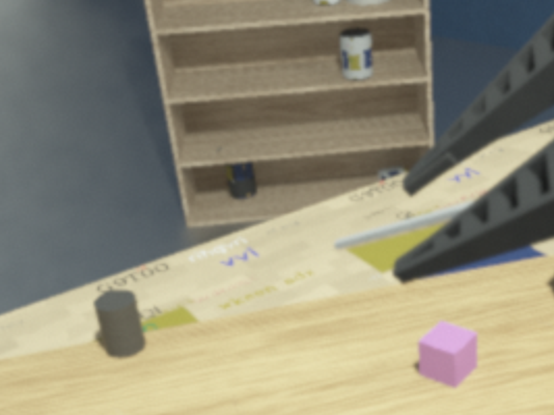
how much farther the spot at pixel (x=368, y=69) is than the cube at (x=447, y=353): 64 inches
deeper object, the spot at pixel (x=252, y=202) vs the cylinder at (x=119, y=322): The spot at pixel (x=252, y=202)
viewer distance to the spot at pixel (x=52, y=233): 98 inches
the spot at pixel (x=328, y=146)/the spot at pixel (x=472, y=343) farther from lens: The spot at pixel (x=328, y=146)
